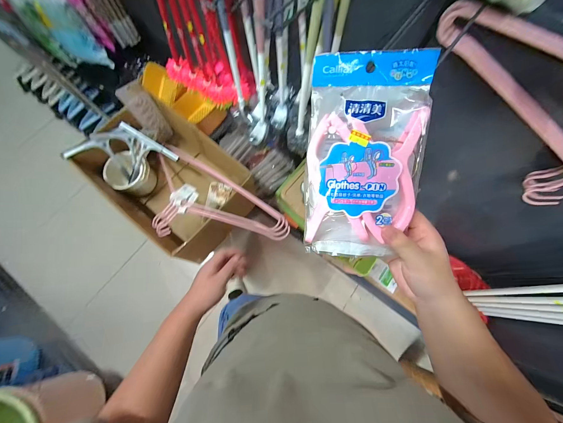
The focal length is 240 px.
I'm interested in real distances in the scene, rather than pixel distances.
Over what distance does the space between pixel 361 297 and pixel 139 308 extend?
140.7 centimetres

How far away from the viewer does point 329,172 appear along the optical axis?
0.890 feet

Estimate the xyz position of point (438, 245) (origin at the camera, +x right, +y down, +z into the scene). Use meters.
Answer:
(0.182, 0.040, 0.275)

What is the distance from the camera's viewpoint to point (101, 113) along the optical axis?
1.519 metres

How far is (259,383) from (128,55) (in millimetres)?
1860

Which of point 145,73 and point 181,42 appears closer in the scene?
point 181,42

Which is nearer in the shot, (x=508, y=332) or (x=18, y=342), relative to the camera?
(x=508, y=332)

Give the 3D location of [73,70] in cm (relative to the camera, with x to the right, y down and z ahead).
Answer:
(-148.1, -100.0, 168.8)

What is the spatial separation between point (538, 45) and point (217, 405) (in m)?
0.761

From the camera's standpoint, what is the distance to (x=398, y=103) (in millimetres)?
253

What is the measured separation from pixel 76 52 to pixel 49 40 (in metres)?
0.136

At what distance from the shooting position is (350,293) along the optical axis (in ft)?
4.617

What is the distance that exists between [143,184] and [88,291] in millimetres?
905

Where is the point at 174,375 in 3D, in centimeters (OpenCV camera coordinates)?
(-16.1, 24.7, 35.8)

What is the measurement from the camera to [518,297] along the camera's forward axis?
0.898m

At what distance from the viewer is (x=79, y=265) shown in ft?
4.683

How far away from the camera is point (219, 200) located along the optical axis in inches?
42.47

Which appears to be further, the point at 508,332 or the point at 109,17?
the point at 109,17

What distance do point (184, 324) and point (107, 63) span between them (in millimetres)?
1723

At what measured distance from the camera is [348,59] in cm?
24.5

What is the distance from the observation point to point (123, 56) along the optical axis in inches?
55.82

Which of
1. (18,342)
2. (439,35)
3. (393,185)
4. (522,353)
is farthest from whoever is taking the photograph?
(18,342)

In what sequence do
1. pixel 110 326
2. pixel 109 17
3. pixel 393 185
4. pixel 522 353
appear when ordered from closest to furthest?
pixel 393 185 → pixel 522 353 → pixel 109 17 → pixel 110 326
